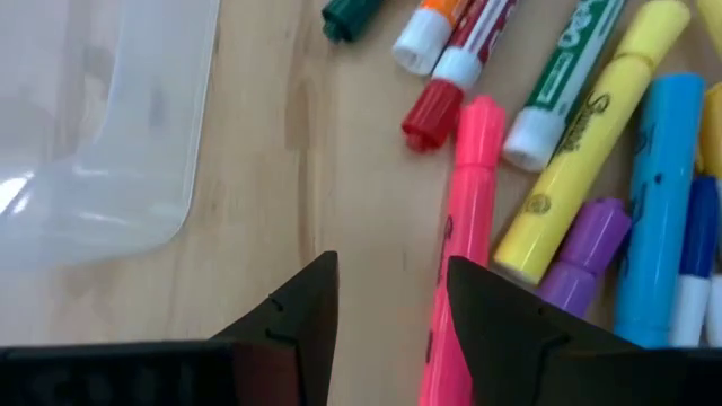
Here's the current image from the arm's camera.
What's the range from the camera to pixel x=394, y=292, in cm?
14.7 centimetres

distance camera the purple cap located at x=588, y=249
I need it in cm.
12.8 centimetres

Taking depth into account, what's the distance between pixel x=73, y=239 and the purple cap located at x=588, y=249, in cm?
21.0 centimetres

Tell me how far into the scene the light blue marker located at x=658, y=214 sits, measured from the camera. I need it in cm.
12.8 centimetres

what's the real distance pixel x=546, y=261 to the yellow highlighter located at x=590, y=141
I need it in cm.
4.6 centimetres

